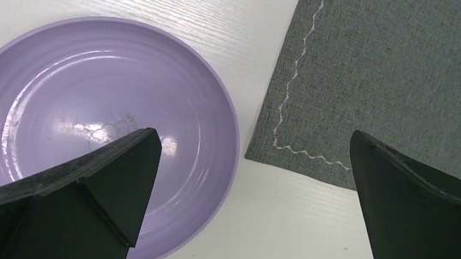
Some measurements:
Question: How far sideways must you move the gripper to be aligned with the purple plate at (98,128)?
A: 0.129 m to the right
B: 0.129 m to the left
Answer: B

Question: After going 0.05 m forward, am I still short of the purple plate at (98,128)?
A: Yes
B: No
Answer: A

